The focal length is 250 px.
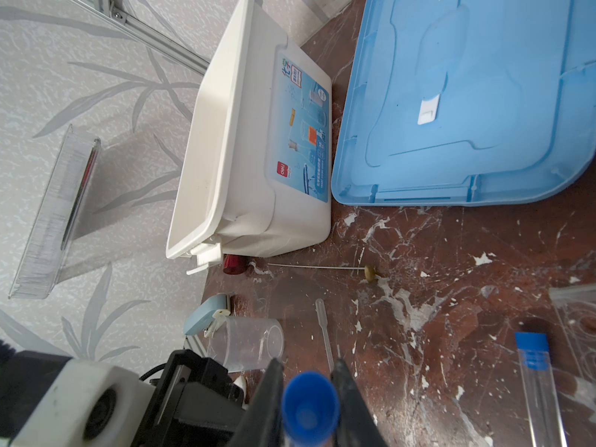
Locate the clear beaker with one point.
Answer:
[247,345]

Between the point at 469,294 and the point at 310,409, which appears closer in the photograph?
the point at 310,409

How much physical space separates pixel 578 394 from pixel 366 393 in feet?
0.538

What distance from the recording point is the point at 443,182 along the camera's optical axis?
0.775 feet

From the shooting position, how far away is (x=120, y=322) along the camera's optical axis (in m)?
0.714

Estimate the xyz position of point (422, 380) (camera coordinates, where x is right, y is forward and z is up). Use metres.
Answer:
(0.110, 0.219, -0.130)

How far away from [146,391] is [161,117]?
0.764 m

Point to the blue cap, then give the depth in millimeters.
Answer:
[310, 402], 71 millimeters

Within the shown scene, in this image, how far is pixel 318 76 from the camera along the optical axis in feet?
1.317

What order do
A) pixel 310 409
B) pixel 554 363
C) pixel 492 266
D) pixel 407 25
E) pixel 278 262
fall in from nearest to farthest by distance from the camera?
1. pixel 310 409
2. pixel 554 363
3. pixel 492 266
4. pixel 407 25
5. pixel 278 262

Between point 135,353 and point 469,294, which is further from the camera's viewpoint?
point 135,353

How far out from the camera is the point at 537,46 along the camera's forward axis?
198 millimetres

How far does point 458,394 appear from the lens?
0.641 feet

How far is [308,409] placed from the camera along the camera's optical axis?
0.070 metres

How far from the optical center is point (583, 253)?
158 millimetres

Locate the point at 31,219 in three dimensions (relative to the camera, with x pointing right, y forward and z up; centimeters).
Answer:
(-62.7, 60.6, 1.0)

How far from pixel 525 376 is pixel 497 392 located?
2.2 cm

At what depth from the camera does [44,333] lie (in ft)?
2.067

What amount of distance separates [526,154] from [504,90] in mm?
60
